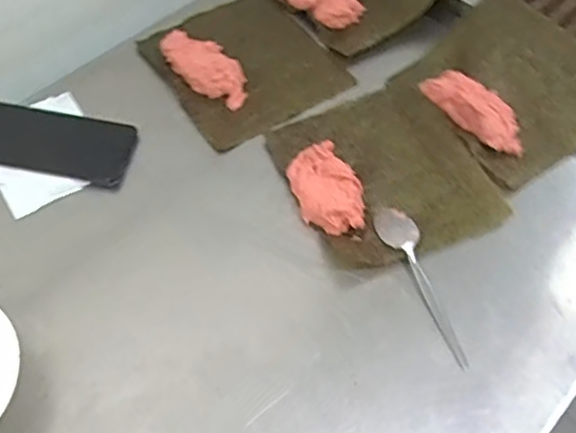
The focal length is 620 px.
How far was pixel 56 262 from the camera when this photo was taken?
0.56 m

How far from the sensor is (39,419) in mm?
492

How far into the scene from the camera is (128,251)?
571mm

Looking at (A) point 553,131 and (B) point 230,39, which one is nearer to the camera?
(A) point 553,131

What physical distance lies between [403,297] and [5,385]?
0.34m

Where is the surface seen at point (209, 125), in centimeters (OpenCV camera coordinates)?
(-8.4, -9.8, 66.5)

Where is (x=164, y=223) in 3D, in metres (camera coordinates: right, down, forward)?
(-0.117, 0.007, 0.586)

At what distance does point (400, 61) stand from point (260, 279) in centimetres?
32.2

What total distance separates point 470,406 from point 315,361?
0.433 feet

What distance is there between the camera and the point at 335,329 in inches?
21.29

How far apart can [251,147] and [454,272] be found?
240 millimetres

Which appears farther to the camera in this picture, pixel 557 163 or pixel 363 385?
pixel 557 163

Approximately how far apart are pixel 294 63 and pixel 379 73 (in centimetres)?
9.9

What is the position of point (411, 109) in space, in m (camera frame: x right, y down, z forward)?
(0.135, -0.117, 0.676)

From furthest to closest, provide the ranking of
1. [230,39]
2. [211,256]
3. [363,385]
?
[230,39] → [211,256] → [363,385]

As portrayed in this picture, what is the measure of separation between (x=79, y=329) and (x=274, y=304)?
169 mm

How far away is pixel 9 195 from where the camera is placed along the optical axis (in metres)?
0.61

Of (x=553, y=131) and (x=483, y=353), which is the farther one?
(x=553, y=131)

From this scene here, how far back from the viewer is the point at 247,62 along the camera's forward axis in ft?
2.36

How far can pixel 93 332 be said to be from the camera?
528 mm

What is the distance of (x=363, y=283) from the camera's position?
56.6cm

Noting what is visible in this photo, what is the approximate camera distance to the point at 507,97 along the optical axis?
68.8cm

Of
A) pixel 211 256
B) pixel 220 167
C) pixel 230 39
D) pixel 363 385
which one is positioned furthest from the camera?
pixel 230 39
